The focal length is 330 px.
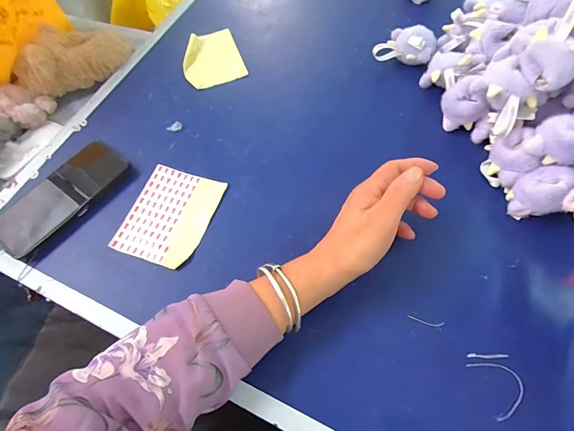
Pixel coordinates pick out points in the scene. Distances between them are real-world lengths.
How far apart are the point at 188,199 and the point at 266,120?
0.158m

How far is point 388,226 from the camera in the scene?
286 mm

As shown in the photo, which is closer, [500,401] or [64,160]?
[500,401]

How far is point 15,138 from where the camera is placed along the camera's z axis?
503 millimetres

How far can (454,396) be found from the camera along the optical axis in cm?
29.8

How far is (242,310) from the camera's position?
28.7 cm

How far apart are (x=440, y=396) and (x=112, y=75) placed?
0.607m

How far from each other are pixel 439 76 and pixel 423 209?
21.4 centimetres

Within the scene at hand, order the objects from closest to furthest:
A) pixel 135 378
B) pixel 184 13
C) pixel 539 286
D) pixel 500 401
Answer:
pixel 135 378, pixel 500 401, pixel 539 286, pixel 184 13

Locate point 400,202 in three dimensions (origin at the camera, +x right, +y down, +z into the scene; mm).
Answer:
(97, -11, 286)

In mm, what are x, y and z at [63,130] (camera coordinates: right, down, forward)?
(-321, -121, 481)

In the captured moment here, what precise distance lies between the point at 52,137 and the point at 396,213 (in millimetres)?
483

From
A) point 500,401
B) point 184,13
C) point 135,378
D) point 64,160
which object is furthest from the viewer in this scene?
point 184,13

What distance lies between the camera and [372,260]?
296 mm

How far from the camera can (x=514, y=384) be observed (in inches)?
11.74

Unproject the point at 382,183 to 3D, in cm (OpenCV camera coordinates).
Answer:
(8.8, -2.9, 30.9)

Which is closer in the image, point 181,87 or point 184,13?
point 181,87

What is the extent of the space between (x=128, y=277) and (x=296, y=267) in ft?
0.646

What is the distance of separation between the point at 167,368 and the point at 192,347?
0.078 feet

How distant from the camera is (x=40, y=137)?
19.60 inches

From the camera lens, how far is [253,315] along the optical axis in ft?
0.929

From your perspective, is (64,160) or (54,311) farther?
(54,311)

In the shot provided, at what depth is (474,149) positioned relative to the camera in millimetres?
417
